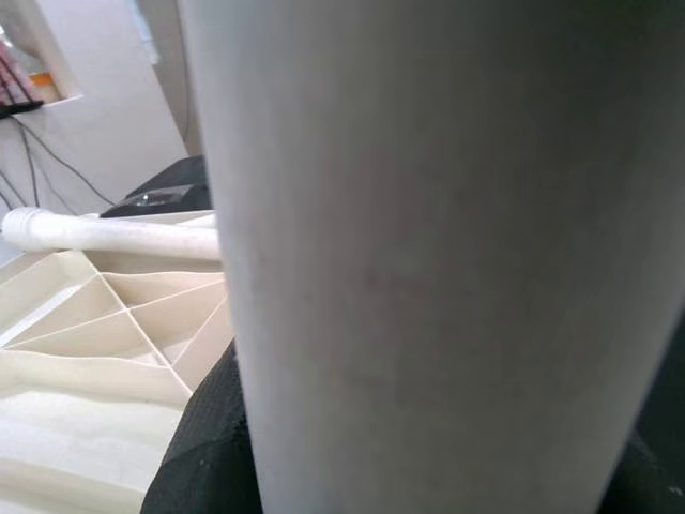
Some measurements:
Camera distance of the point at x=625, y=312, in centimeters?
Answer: 5.0
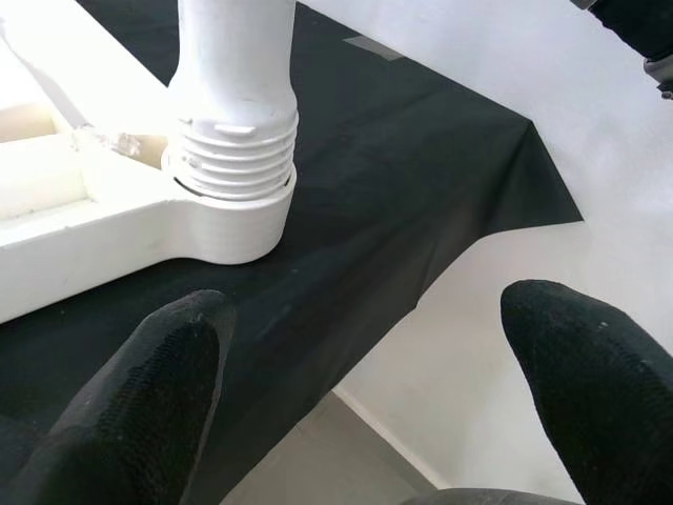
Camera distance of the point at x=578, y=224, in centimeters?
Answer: 45.5
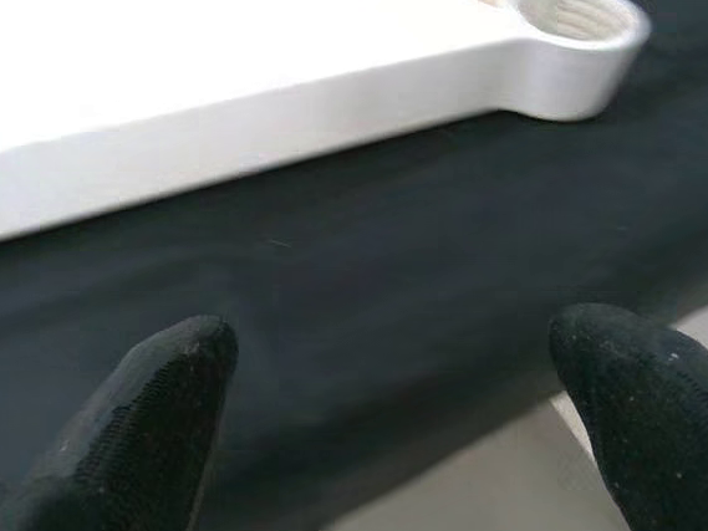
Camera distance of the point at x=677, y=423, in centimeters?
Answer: 6.6
